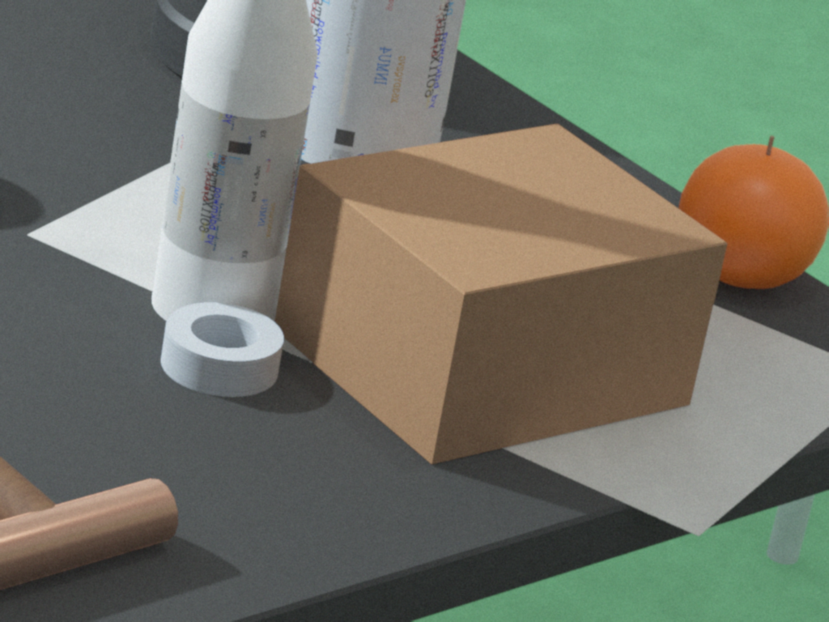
### How far away from the viewer does pixel <417, 31> sit (cm)? Round it. Write numbers in words.
one hundred sixty centimetres

### Range to the box at <496, 289> (cm)? Round it. Write numbers in words.
one hundred forty-four centimetres

### Would you say pixel <495, 21> or pixel <357, 13> is farther from the camera?
pixel <495, 21>

### Tell me if pixel <792, 276> is beyond 70 centimetres from the camera. (Y/N)
Y

### Is the gap between the camera and pixel <371, 114> smaller than 400 centimetres? (Y/N)
Y

### what's the real distance the box at <496, 289> to pixel <417, 31>
I need it in cm. Round it. Write numbers in words.
twenty-one centimetres

